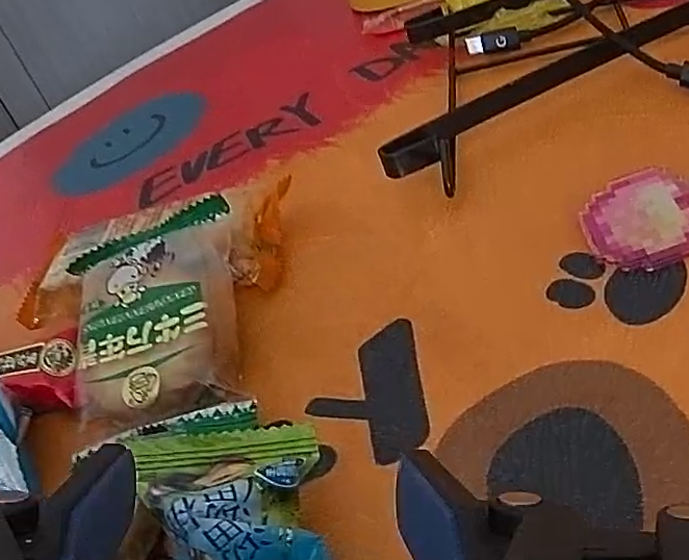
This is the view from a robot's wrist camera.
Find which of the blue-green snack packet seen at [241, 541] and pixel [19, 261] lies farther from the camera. The farther one is pixel [19, 261].
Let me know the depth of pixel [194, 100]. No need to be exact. Close to 41 cm.
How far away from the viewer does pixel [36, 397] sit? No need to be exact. It's 25 cm away.
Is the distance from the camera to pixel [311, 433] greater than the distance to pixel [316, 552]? yes
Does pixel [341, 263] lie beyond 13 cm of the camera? yes
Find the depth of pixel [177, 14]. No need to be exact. About 185 cm from the camera.
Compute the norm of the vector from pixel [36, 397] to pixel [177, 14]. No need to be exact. Around 178 cm, point to point.
